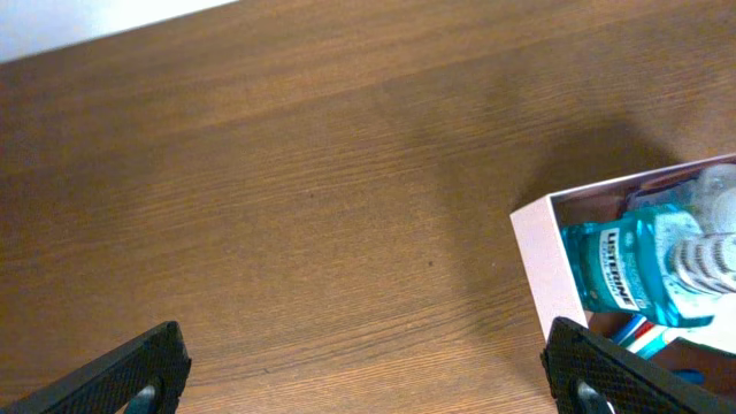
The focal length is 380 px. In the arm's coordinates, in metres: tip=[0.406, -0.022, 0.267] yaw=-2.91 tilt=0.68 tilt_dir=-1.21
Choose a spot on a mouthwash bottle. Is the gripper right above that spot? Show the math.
Mouthwash bottle: pixel (652, 268)
Going straight down, the gripper lands at: (396, 303)
Error right in the image: about 0.160 m
Error up in the image: about 0.025 m
Image right, in the arm's axes = (cos(yaw), sin(yaw)) = (cos(-2.91), sin(-2.91)) = (-0.973, -0.230)
Image up, in the arm's axes = (-sin(yaw), cos(yaw)) = (0.230, -0.973)
Move = error right * image right + error up * image up = 0.160 * (-0.973, -0.230) + 0.025 * (0.230, -0.973) = (-0.150, -0.061) m
New position = tip + move = (0.406, -0.022) + (-0.150, -0.061) = (0.256, -0.083) m
Length of the move = sqrt((-0.150)^2 + (-0.061)^2) = 0.162 m
Lined up (within 0.02 m)? 0.162 >= 0.02, so no
